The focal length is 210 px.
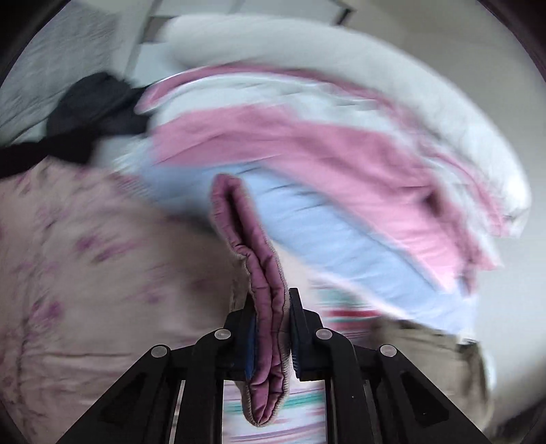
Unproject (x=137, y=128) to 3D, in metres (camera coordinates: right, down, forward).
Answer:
(-0.478, -0.379, 0.545)

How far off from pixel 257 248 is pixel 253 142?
8.89 inches

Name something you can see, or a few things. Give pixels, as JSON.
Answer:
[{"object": "patterned cloth", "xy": [307, 403]}]

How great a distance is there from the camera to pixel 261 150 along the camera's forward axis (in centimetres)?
28.7

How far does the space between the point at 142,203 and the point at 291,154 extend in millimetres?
255

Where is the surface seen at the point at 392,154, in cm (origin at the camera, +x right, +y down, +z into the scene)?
(16.6, -11.8, 24.9)

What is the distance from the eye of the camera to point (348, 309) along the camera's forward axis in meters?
0.381

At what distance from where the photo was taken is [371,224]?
315mm

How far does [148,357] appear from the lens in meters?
0.057

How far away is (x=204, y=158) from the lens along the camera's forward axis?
0.325 m

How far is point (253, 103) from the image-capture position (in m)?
0.259

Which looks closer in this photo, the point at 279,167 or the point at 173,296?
the point at 173,296

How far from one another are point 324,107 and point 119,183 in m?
0.365

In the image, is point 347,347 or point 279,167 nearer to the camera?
point 347,347

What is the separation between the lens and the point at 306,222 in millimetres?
348

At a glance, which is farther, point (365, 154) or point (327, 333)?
point (365, 154)

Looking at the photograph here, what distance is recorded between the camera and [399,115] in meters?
0.222

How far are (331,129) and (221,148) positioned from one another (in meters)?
0.174
